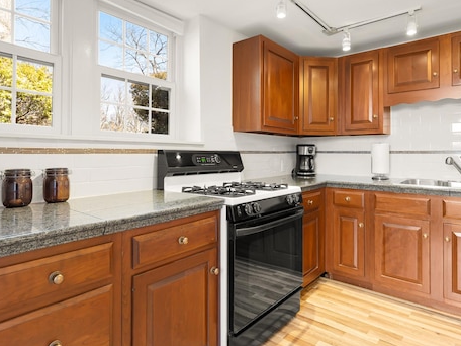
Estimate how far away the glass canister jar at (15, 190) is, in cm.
145.9
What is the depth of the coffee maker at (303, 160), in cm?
335.7
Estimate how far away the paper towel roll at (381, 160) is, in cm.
297.3
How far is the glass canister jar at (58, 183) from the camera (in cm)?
159.8
